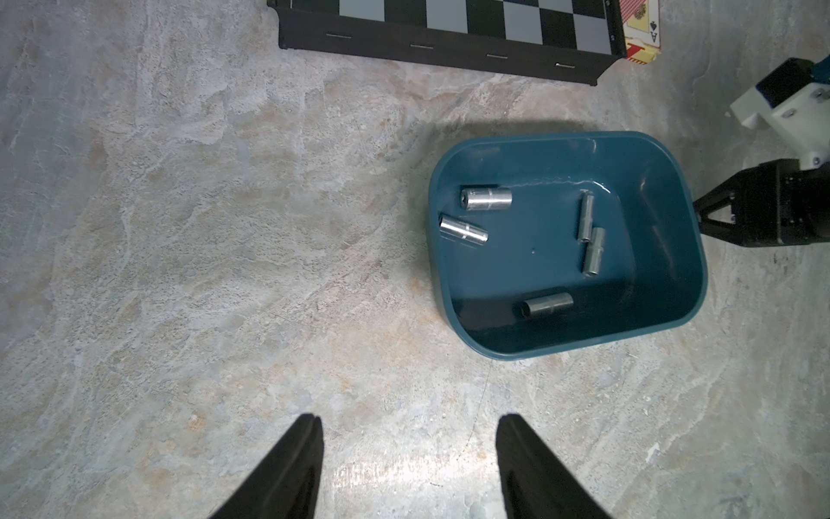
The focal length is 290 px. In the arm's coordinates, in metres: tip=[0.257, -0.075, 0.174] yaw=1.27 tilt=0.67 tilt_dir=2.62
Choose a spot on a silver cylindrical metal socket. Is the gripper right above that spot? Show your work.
Silver cylindrical metal socket: at (595, 247)
Spot straight below the gripper: (379, 360)
Offset right in the image ~ 0.220 m
Offset up in the image ~ 0.101 m
Image right, in the arm's axes = (cos(yaw), sin(yaw)) = (cos(1.27), sin(1.27)) = (0.296, 0.955)
Image up, in the arm's axes = (-sin(yaw), cos(yaw)) = (-0.955, 0.296)
Move = offset right * image right + offset up * image up = 0.220 * (0.296, 0.955) + 0.101 * (-0.955, 0.296) = (-0.031, 0.240) m
Goal = tip + move = (0.257, -0.075) + (-0.031, 0.240) = (0.226, 0.165) m
Distance to move = sqrt((-0.031)**2 + 0.240**2) = 0.242 m
Lined up (within 0.02 m)? 0.242 >= 0.02, so no
